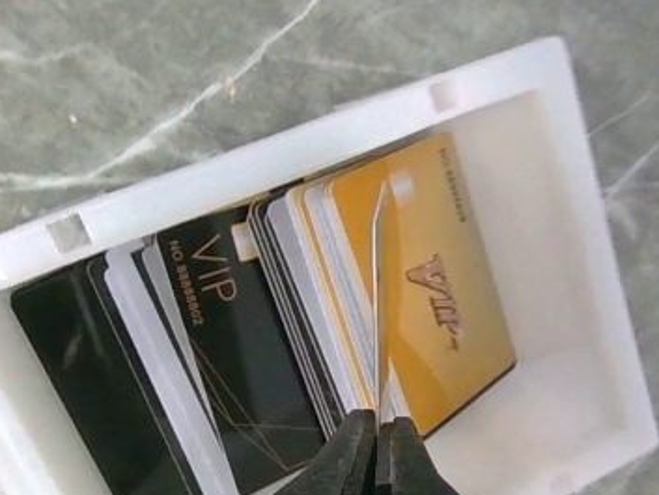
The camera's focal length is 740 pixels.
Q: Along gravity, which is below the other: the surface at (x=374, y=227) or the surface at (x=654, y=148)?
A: The surface at (x=654, y=148).
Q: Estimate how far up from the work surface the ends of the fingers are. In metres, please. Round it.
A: 0.11 meters.
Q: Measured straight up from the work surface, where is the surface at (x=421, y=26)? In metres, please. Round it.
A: 0.00 meters.
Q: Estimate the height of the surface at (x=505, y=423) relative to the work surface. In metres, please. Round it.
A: 0.05 meters.
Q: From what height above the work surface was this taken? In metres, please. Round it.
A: 0.25 meters.
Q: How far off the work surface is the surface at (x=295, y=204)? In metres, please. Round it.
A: 0.03 meters.
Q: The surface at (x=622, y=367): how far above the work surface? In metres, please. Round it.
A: 0.08 meters.
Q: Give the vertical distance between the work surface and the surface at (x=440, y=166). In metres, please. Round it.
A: 0.03 meters.
